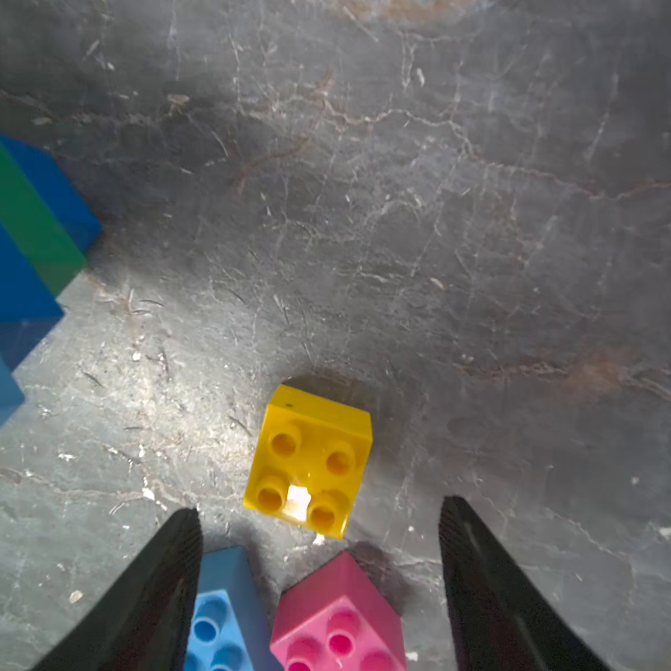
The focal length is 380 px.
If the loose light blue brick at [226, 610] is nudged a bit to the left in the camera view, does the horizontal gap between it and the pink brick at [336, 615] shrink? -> no
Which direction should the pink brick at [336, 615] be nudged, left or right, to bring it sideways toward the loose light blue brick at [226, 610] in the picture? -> left
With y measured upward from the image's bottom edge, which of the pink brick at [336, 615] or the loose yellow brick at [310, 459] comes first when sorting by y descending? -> the loose yellow brick
